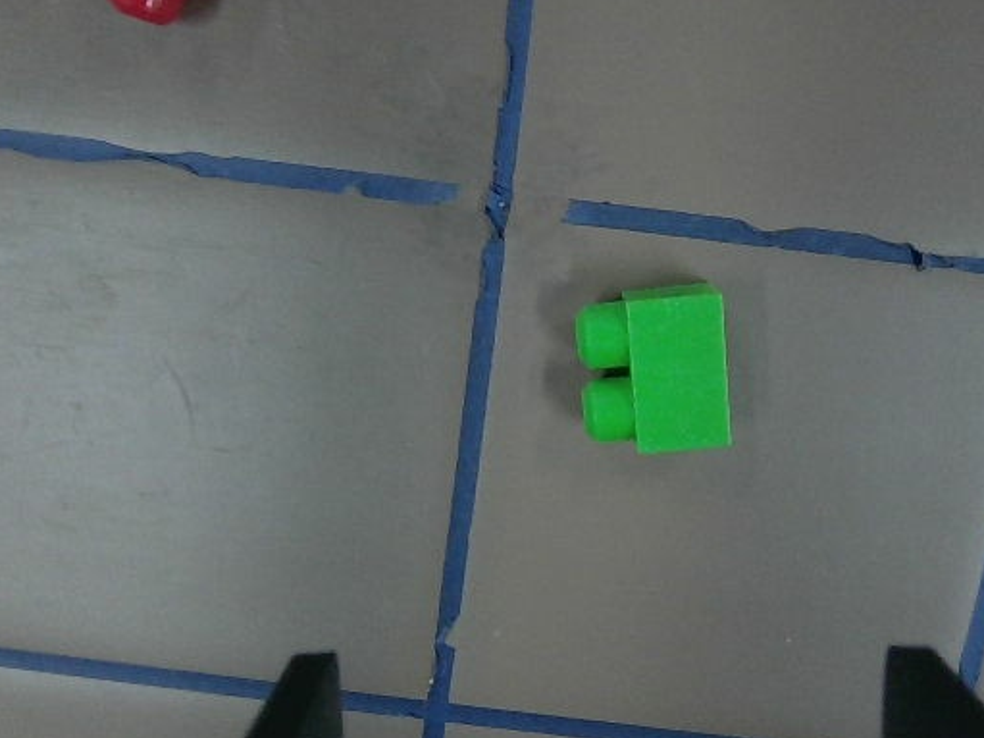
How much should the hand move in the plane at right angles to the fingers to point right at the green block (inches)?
1.3 inches right, 1.6 inches up

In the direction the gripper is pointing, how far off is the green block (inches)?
7.7 inches

